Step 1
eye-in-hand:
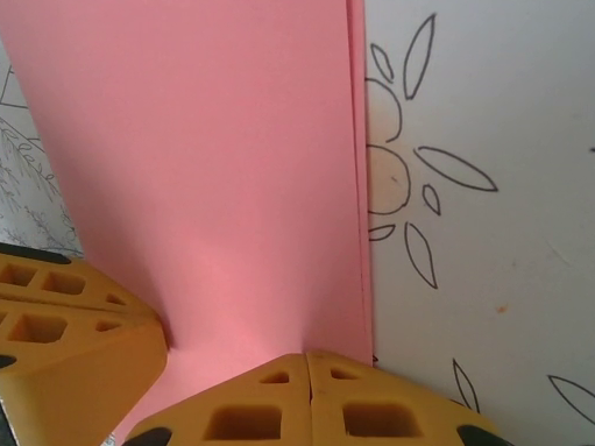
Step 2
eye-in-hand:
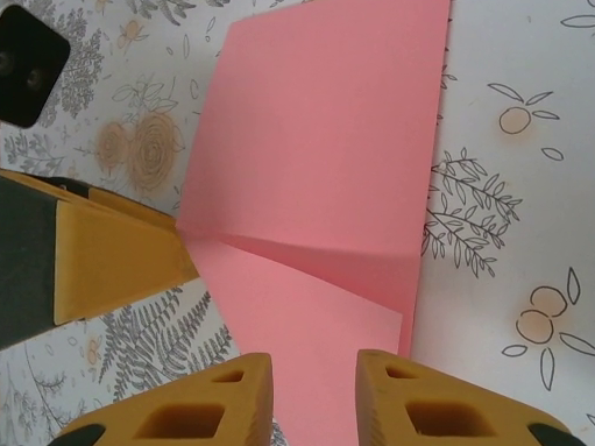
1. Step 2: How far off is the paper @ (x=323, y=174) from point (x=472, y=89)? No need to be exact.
59 mm
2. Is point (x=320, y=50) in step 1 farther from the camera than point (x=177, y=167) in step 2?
no
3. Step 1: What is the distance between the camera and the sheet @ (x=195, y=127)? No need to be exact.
81 mm
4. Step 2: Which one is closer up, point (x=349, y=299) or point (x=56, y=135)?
point (x=349, y=299)
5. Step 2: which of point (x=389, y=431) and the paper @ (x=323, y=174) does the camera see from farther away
the paper @ (x=323, y=174)
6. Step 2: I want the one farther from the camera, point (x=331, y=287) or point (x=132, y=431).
point (x=331, y=287)
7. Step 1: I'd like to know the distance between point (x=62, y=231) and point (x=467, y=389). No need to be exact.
123 mm
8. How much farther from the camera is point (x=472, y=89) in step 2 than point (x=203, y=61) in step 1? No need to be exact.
65 mm
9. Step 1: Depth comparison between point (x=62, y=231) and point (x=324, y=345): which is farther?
point (x=62, y=231)
